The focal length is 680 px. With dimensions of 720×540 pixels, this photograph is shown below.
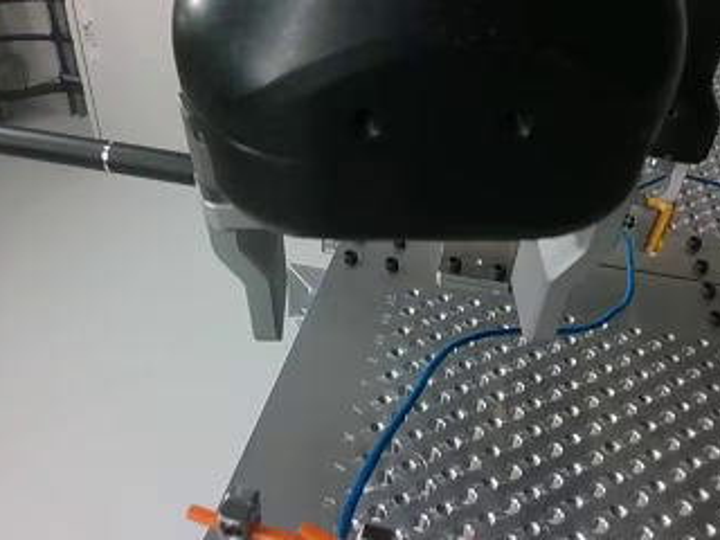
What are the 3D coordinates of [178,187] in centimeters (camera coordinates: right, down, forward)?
(-50.4, -22.8, 190.7)

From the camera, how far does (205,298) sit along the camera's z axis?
1.571 meters

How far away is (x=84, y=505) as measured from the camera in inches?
43.50

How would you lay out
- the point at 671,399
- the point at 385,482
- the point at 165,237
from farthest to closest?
the point at 165,237 > the point at 671,399 > the point at 385,482

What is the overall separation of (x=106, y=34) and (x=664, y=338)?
1723mm

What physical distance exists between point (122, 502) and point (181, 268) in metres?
0.661

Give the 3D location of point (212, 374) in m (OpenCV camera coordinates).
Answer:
(-0.299, 0.212, 1.378)

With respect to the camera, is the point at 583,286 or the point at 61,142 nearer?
the point at 583,286

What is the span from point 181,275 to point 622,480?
4.622 ft

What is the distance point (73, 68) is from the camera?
2.119 meters

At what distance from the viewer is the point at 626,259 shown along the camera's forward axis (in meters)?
0.490

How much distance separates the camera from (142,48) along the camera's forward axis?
178.5 centimetres

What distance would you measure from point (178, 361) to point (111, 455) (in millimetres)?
258

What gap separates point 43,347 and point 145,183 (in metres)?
0.663

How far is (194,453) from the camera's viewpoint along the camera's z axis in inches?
47.81

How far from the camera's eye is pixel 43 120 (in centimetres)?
215.3

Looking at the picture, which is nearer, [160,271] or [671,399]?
[671,399]

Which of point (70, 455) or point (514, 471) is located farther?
point (70, 455)

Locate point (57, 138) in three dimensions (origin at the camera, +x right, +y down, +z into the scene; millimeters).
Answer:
(-294, -128, 668)

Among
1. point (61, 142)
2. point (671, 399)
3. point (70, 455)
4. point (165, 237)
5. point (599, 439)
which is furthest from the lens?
point (165, 237)

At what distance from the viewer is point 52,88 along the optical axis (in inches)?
84.29

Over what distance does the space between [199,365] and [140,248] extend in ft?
1.468

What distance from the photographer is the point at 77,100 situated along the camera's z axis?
2.173 m
